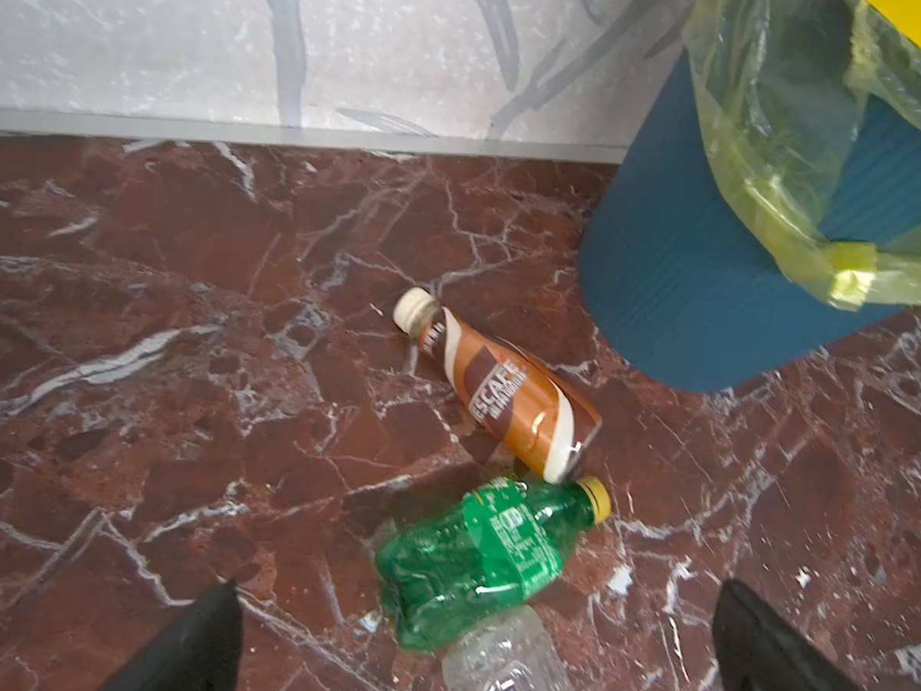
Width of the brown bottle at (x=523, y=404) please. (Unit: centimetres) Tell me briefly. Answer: Best guess: 5.2 cm.
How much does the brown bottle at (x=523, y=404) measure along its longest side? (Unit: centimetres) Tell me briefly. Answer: It's about 16.4 cm long.
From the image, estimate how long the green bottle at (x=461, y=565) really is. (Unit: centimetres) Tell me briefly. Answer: Roughly 15.8 cm at its longest.
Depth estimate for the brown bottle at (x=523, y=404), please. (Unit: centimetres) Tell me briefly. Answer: Its depth is about 34.5 cm.
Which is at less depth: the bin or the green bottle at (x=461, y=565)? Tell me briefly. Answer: It looks like the bin is nearer.
